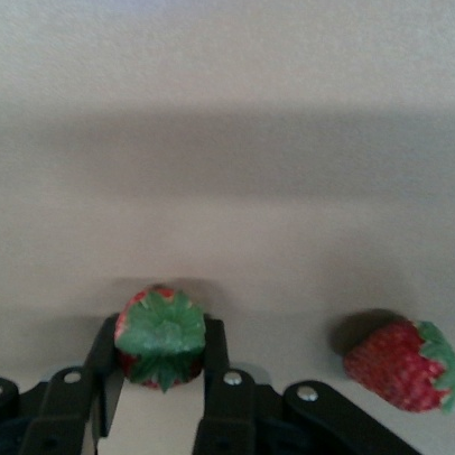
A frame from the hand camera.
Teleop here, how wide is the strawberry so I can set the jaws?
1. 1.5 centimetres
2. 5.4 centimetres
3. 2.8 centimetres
3.
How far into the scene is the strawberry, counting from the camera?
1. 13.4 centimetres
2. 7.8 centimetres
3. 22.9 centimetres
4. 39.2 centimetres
1.
